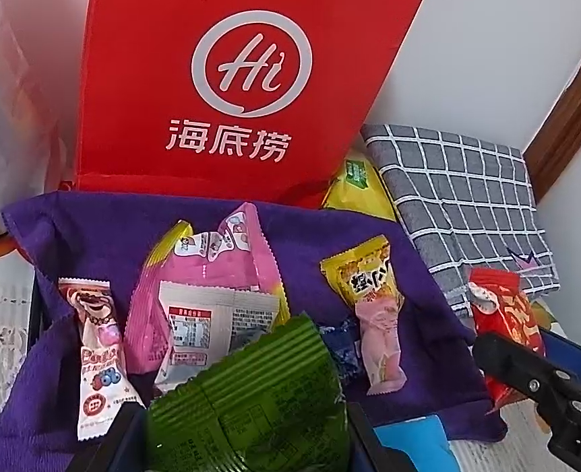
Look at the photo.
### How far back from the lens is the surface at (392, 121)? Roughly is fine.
50 centimetres.

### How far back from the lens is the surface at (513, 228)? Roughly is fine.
54 centimetres.

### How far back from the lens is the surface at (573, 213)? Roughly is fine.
61 centimetres.

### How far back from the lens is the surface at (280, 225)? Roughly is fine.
37 centimetres.

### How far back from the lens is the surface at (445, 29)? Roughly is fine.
43 centimetres.

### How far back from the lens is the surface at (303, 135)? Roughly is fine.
33 centimetres.

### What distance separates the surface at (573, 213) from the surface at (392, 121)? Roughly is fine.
39 centimetres.

